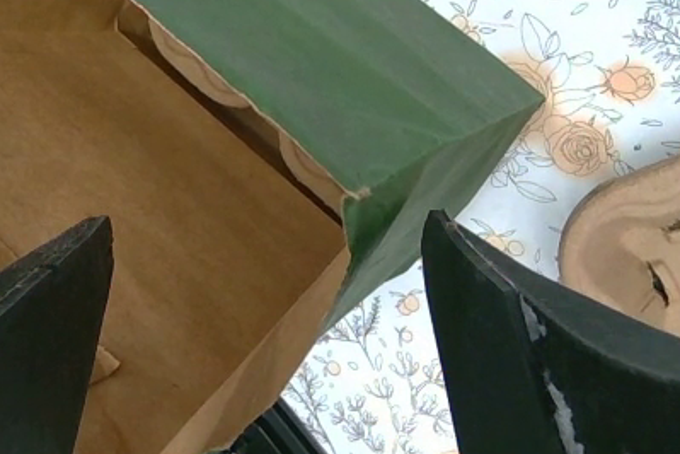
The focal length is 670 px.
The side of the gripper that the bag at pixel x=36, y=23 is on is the left.
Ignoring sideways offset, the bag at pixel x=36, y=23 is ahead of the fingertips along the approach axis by 18.0 centimetres.
